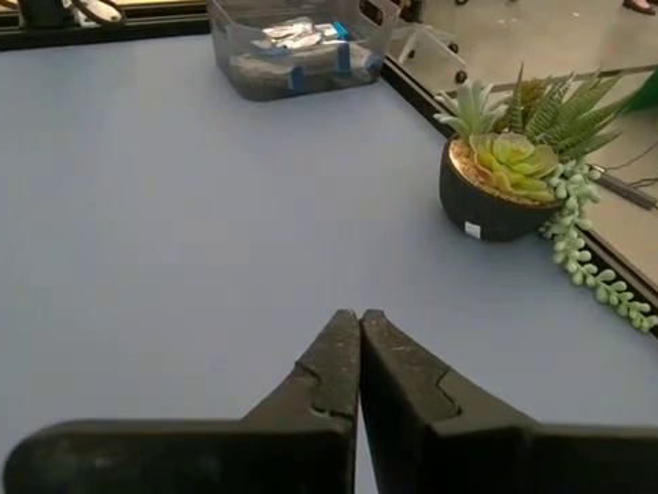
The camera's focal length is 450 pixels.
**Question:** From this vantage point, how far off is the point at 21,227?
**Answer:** 324 mm

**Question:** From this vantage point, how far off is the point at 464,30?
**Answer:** 2945 mm

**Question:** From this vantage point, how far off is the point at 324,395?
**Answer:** 63 mm

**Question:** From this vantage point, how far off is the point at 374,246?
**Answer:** 352 mm

